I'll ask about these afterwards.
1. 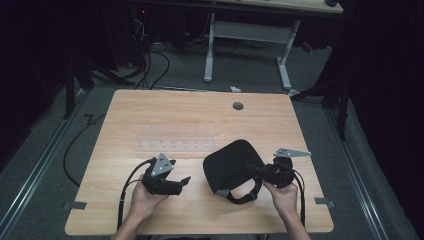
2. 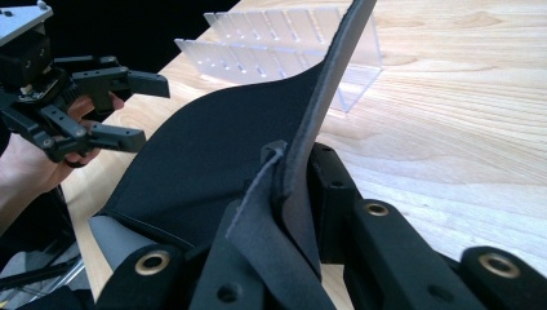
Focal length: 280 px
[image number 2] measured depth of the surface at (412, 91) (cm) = 25.1
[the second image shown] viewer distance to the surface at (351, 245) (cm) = 7.4
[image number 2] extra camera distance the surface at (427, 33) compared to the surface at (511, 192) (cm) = 12.0
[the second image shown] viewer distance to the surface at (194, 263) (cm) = 6.7
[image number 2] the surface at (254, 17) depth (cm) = 36.5
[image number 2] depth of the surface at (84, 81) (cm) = 25.9
